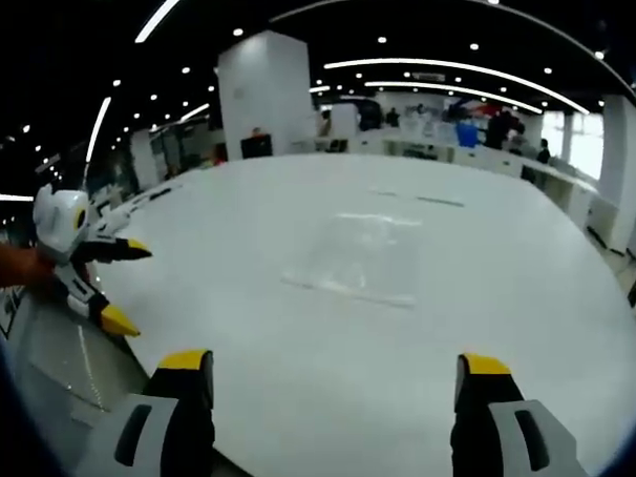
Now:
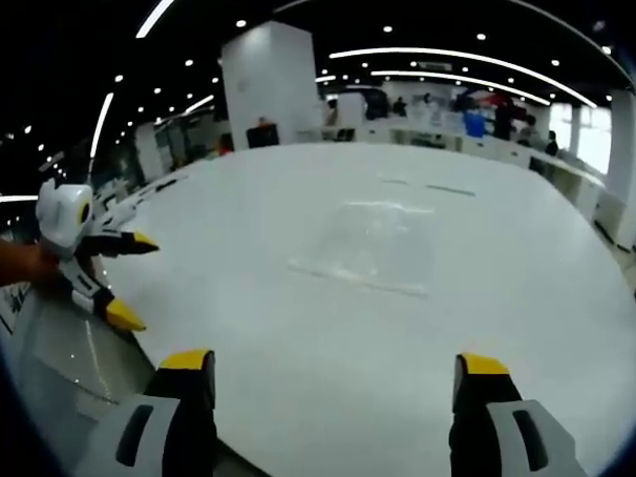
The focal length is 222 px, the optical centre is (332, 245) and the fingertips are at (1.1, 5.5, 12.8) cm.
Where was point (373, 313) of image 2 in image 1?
[363, 324]
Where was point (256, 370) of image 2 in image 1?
[250, 377]
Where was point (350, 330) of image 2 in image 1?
[340, 341]
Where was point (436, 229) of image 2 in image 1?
[426, 240]
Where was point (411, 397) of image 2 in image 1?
[402, 406]
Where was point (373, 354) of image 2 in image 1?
[363, 364]
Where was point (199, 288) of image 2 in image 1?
[193, 296]
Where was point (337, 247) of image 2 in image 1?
[329, 258]
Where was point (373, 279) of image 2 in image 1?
[363, 291]
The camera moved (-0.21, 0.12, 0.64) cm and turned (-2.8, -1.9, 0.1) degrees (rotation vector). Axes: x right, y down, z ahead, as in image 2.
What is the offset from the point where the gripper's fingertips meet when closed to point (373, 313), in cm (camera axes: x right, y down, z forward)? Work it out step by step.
Match in image 1: (363, 324)
Lens distortion: small
Without the rotation = (363, 324) rotated by (2.8, 1.9, -0.1) degrees = (370, 312)
Parallax in x = 370 - 373 = -3 px, too small to triangulate
Depth ≈ 21.2 cm
Right of the camera ≈ 4.0 cm
Down from the camera ≈ 6.8 cm
Offset = (right, down, depth) - fingertips = (4.0, 6.8, 21.2) - (1.1, 5.5, 12.8) = (2.9, 1.3, 8.4) cm
Between the fingers? no
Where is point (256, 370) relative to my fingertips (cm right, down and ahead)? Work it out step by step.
Match in image 1: (250, 377)
Lens distortion: too large to triangulate
Depth ≈ 16.4 cm
Right of the camera ≈ -6.7 cm
Down from the camera ≈ 11.0 cm
Offset = (right, down, depth) - fingertips = (-6.7, 11.0, 16.4) - (1.1, 5.5, 12.8) = (-7.8, 5.5, 3.6) cm
Between the fingers? no
